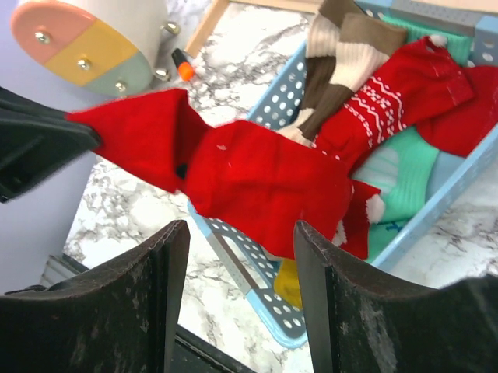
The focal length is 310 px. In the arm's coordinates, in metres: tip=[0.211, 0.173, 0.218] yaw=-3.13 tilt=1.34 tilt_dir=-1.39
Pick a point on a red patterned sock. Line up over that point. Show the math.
Red patterned sock: pixel (366, 211)
Where the gripper would land: (367, 275)
Gap right in the image ~ 0.022 m
Gap up in the image ~ 0.049 m
Image right, in the arm's axes = (cos(yaw), sin(yaw)) = (cos(-3.13), sin(-3.13)) = (-1.000, -0.012)
Image up, in the arm's axes = (-sin(yaw), cos(yaw)) = (0.012, -1.000)
Move = gap right * image right + gap up * image up = 0.022 * (-1.000, -0.012) + 0.049 * (0.012, -1.000) = (-0.021, -0.049) m
Target = tip + move = (0.211, 0.173) + (-0.021, -0.049) = (0.190, 0.124) m
Distance to move = sqrt((-0.021)**2 + (-0.049)**2) = 0.053 m
Lined up before the move (within 0.02 m)? 0.053 >= 0.02, so no
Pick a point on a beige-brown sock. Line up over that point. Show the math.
Beige-brown sock: pixel (369, 40)
Where the gripper would land: (367, 275)
Gap right in the image ~ 0.060 m
Gap up in the image ~ 0.206 m
Image right, in the arm's axes = (cos(yaw), sin(yaw)) = (cos(-3.13), sin(-3.13)) = (-1.000, -0.012)
Image up, in the arm's axes = (-sin(yaw), cos(yaw)) = (0.012, -1.000)
Move = gap right * image right + gap up * image up = 0.060 * (-1.000, -0.012) + 0.206 * (0.012, -1.000) = (-0.058, -0.207) m
Target = tip + move = (0.211, 0.173) + (-0.058, -0.207) = (0.153, -0.034) m
Distance to move = sqrt((-0.058)**2 + (-0.207)**2) = 0.215 m
Lined up before the move (within 0.02 m)? 0.215 >= 0.02, so no
